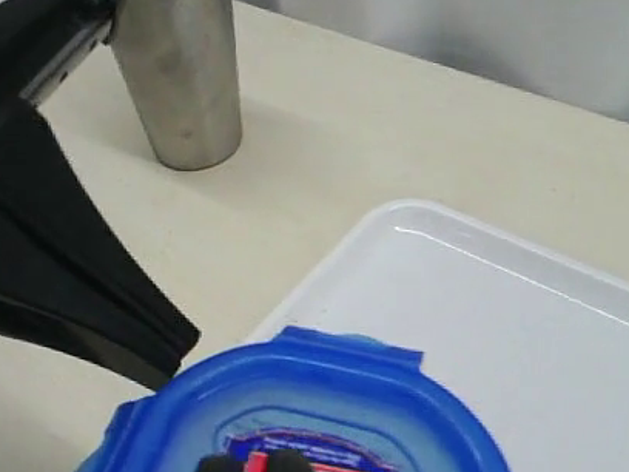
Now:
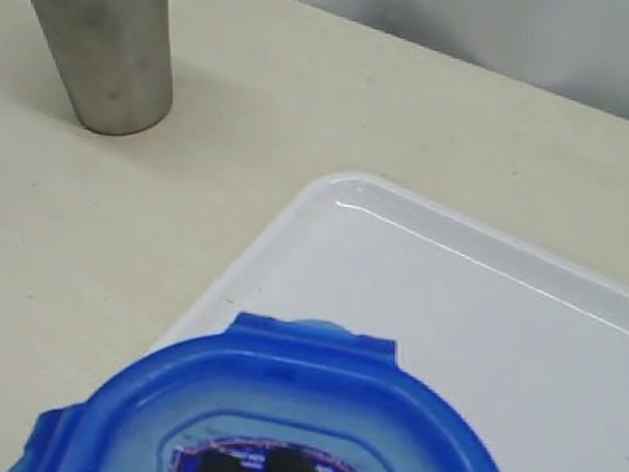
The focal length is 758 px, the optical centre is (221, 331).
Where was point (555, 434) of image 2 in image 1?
[609, 452]
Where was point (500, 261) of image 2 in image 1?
[557, 285]
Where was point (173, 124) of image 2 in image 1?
[243, 158]
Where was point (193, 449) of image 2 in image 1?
[242, 436]
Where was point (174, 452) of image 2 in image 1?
[226, 438]
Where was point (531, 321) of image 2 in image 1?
[587, 343]
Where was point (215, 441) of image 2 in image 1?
[260, 430]
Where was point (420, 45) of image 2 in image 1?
[482, 78]
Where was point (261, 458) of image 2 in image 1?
[296, 447]
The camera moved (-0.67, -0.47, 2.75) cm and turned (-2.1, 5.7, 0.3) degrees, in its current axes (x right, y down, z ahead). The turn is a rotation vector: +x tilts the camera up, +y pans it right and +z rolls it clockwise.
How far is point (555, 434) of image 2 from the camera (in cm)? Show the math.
In image 1: (609, 452)
Lens distortion: small
Corrected for the turn = (609, 452) rotated by (2.1, -5.7, -0.3) degrees = (517, 417)
Shift in x = 517 − 555 = -38 px
Pixels from centre = 517 − 221 = 296 px
Depth = (focal length × move right − pixels from centre × move ahead) / shift = (758 × (-0.67) − 296 × 2.75) / (-38) = (-507.86 − 814) / (-38) = -1321.86 / (-38) = 34.8 cm
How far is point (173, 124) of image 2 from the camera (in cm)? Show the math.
In image 1: (243, 158)
Lens distortion: small
Corrected for the turn = (243, 158) rotated by (2.1, -5.7, -0.3) degrees = (166, 128)
Shift in x = 166 − 173 = -7 px, too small to triangulate
Estimated depth ≈ 48.5 cm
